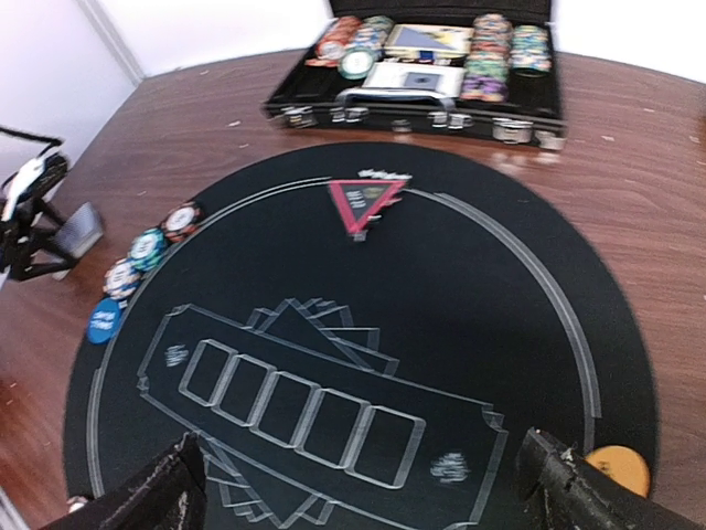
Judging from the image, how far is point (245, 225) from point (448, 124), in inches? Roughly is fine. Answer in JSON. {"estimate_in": 8}
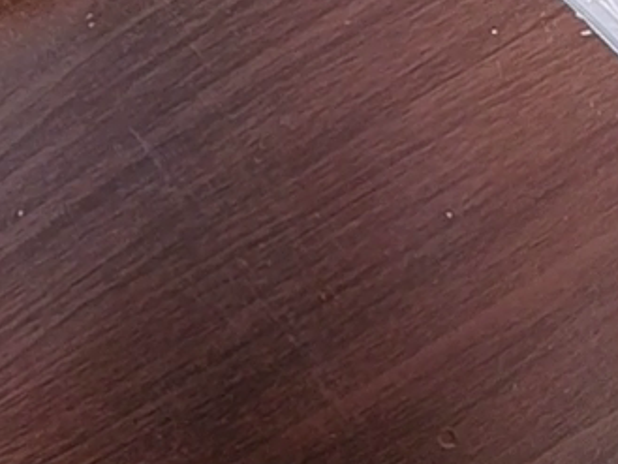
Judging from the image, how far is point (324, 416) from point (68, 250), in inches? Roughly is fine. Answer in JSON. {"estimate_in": 3}
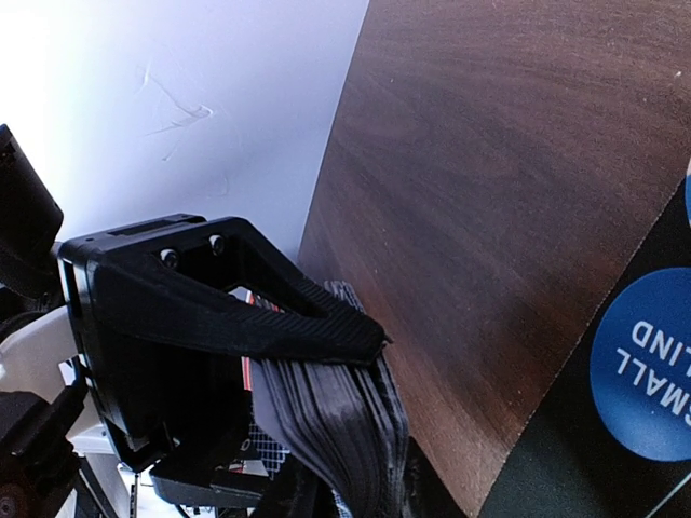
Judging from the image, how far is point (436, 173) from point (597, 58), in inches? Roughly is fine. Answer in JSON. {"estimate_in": 4}
